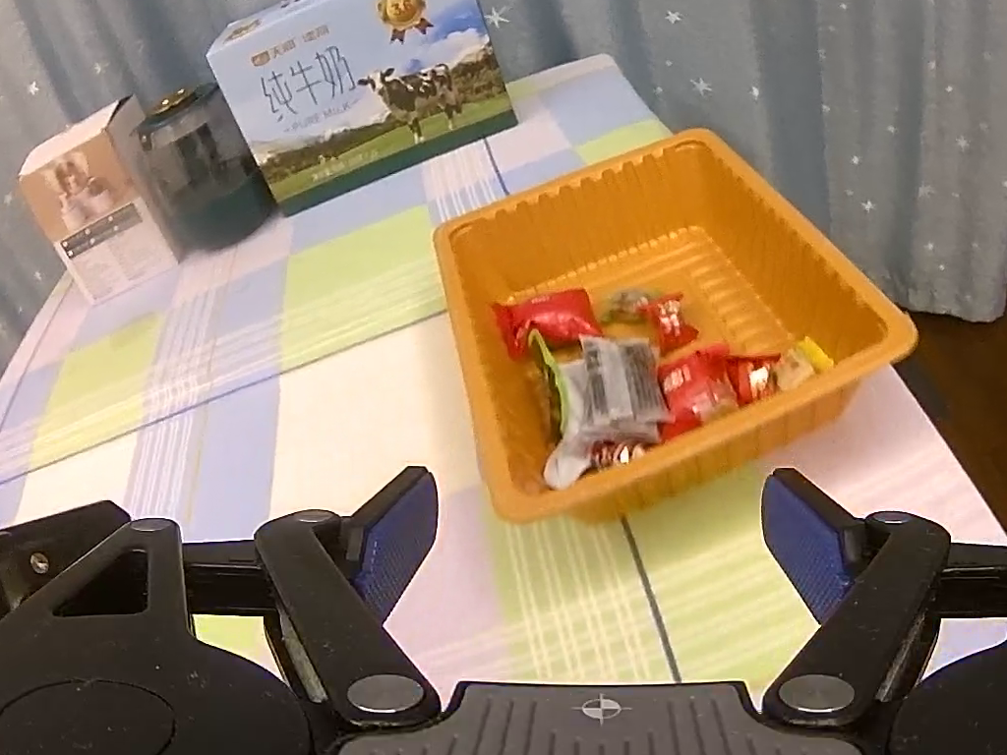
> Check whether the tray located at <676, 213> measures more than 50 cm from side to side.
No.
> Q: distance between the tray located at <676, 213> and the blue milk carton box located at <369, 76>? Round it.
~36 cm.
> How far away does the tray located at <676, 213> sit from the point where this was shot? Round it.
~54 cm.
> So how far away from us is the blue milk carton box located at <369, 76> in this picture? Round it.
~69 cm.
